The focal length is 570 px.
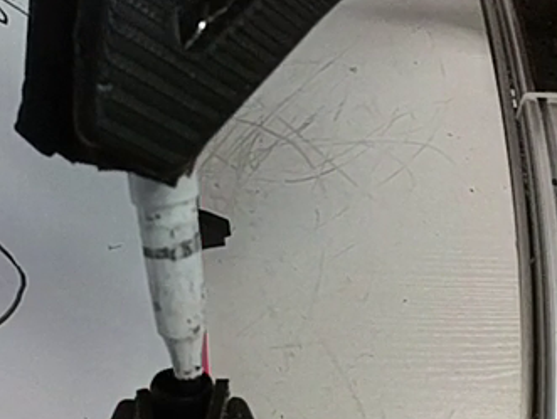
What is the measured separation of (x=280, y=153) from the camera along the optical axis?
0.449m

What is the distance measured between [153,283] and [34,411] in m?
0.191

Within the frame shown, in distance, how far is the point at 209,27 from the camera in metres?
0.072

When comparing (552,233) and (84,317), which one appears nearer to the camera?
(84,317)

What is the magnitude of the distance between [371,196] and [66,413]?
26.3 cm

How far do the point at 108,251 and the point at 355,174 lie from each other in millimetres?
202

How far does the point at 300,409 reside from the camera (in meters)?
0.341

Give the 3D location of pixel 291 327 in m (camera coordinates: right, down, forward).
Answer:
(0.010, 0.077, 0.371)

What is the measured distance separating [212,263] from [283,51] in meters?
0.332

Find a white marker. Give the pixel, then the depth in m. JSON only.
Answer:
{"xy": [172, 273], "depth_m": 0.082}

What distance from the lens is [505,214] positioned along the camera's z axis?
0.404 m

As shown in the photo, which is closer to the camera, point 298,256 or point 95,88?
point 95,88

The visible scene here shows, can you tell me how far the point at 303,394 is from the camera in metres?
0.347

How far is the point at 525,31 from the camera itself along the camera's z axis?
0.484 m

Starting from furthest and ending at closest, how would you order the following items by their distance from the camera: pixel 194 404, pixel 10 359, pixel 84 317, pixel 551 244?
1. pixel 551 244
2. pixel 84 317
3. pixel 10 359
4. pixel 194 404

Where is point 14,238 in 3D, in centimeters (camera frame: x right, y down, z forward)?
(-13.0, 1.7, 26.4)

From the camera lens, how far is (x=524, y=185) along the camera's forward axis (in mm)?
415

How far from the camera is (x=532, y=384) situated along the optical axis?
33.6 cm
